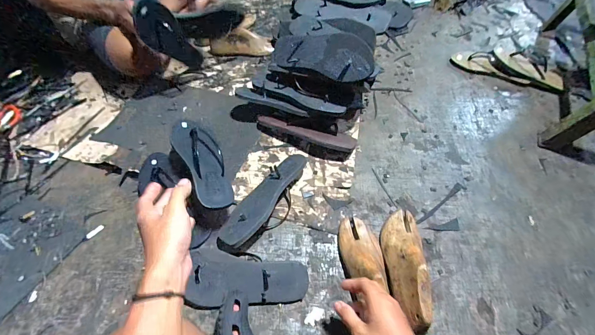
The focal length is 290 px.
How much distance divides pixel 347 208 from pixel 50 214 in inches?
26.31

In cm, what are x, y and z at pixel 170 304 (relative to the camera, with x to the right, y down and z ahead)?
(-12.8, 13.8, 29.3)

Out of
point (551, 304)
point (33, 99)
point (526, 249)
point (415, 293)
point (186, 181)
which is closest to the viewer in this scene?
point (186, 181)

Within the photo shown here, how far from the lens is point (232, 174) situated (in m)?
0.695

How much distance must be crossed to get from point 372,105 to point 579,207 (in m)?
0.543

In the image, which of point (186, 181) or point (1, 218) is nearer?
point (186, 181)

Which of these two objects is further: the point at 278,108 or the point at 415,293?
the point at 278,108

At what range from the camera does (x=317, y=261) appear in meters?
0.603

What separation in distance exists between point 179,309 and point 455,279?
530 mm

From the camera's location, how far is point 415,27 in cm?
110.1

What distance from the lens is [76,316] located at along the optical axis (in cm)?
54.0

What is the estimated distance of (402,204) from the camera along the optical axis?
688mm

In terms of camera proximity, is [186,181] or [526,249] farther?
[526,249]

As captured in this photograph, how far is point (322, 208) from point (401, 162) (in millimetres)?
259

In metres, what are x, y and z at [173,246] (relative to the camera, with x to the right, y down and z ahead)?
(-0.134, 0.085, 0.314)

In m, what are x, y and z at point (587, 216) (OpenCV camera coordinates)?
(0.657, 0.111, 0.656)

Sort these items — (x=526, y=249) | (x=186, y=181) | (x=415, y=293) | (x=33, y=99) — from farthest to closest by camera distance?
(x=33, y=99) → (x=526, y=249) → (x=415, y=293) → (x=186, y=181)

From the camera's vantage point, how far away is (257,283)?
545 mm

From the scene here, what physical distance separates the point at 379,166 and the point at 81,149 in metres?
0.766

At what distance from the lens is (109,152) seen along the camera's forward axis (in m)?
0.727

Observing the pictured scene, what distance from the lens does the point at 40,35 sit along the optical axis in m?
0.905

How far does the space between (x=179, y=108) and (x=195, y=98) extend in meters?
0.060

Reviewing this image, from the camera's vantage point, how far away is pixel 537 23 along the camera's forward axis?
112.9 cm
